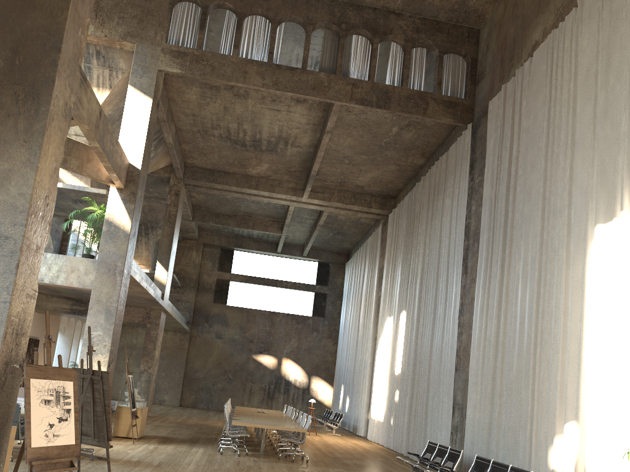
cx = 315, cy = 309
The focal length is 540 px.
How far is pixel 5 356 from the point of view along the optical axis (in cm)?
539

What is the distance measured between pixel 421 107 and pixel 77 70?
962 centimetres

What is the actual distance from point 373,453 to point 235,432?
16.2 ft

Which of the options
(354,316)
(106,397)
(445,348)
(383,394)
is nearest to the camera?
(106,397)

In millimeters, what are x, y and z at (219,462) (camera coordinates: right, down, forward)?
(-1869, 3021, 10633)

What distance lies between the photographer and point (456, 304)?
13050 millimetres

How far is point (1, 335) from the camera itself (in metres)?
5.31

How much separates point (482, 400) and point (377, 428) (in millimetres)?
7970

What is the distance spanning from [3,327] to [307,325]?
965 inches

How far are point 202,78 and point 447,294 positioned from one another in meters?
8.10

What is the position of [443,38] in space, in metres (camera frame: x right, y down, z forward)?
(3.38, -7.11, 14.18)

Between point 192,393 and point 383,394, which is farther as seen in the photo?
point 192,393

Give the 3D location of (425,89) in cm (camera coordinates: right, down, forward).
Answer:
(381, -759, 1867)

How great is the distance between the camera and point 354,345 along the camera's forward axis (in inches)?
965

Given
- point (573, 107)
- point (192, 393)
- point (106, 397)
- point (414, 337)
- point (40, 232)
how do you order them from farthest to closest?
point (192, 393) > point (414, 337) > point (573, 107) > point (106, 397) > point (40, 232)

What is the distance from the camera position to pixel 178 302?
28550mm

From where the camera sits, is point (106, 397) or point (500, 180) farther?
point (500, 180)

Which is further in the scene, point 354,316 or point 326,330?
point 326,330

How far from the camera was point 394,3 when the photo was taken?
13832mm

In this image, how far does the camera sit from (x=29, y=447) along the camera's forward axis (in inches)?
202

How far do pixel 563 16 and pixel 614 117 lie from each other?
3.45 metres

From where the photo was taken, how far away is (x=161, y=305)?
18.3m

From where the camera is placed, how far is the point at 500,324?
1070 centimetres
